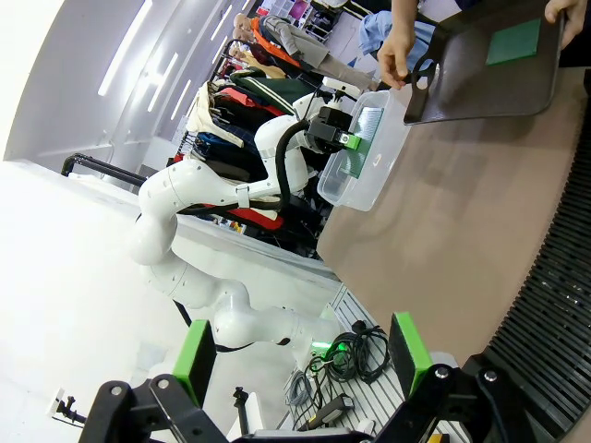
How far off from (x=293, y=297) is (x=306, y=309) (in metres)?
0.133

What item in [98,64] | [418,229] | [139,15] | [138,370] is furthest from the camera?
[139,15]

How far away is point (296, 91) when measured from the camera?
182.2 cm

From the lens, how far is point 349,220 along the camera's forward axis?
959 mm

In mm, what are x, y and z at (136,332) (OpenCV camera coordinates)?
(-1064, 689, 1972)

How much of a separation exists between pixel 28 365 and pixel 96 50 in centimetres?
261.7

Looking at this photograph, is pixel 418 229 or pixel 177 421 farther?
pixel 418 229

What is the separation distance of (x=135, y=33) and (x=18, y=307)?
276.0cm

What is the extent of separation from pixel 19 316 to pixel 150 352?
3.485 ft

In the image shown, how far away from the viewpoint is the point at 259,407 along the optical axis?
3.797ft

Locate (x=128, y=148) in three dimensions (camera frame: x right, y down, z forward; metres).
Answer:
(-2.604, -1.264, 4.639)

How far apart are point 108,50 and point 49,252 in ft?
6.153

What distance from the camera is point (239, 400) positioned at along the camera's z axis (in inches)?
50.09

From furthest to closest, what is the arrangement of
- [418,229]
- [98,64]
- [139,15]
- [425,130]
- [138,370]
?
[139,15] > [98,64] > [138,370] > [425,130] > [418,229]

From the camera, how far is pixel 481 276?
1.539ft

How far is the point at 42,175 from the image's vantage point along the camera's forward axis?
1638 mm

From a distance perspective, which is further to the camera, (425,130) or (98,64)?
(98,64)

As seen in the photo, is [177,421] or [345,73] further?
[345,73]

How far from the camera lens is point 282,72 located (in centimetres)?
327.4

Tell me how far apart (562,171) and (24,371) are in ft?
10.548

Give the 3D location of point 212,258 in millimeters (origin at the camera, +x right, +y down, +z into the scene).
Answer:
(-498, 177, 1949)

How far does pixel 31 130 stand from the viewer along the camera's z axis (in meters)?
1.712

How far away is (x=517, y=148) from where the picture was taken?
1.539 feet
